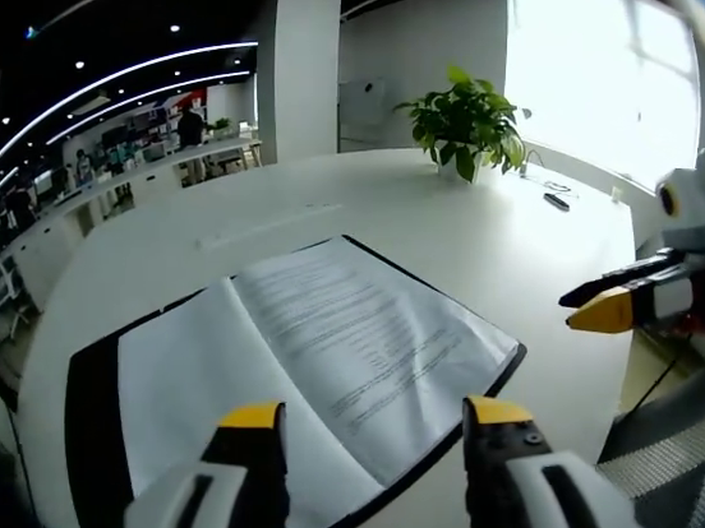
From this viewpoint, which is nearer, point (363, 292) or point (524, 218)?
point (363, 292)

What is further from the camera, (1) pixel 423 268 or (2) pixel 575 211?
(2) pixel 575 211

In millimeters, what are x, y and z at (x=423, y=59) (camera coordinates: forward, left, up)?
(2245, -710, 2269)

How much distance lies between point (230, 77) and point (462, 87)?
6.67 metres

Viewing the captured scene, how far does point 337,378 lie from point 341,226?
1.023ft

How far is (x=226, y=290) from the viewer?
11.99 inches

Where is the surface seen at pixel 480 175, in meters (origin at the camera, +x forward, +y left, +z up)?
(0.882, -0.469, 0.338)

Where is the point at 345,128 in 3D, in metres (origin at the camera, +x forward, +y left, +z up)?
(3.483, 0.129, 1.932)

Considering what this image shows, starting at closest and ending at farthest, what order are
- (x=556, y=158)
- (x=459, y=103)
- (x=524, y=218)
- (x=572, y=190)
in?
(x=524, y=218) < (x=459, y=103) < (x=572, y=190) < (x=556, y=158)

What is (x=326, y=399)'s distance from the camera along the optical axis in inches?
7.39

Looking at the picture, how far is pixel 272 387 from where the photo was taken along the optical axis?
0.20 m

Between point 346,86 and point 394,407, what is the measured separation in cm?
381.3

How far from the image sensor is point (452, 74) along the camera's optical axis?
0.66 metres

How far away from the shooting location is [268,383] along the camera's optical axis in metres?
0.20

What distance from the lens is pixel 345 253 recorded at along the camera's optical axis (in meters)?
0.38

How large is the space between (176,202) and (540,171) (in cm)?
173.2

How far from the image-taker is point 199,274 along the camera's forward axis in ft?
1.17

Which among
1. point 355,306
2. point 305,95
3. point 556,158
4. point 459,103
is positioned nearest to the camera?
point 355,306

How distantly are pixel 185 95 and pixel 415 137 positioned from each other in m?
6.59

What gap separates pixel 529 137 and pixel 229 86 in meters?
6.39

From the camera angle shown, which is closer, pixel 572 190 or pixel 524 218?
pixel 524 218

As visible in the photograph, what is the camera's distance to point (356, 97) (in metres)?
3.00

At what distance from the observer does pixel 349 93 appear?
10.094 feet
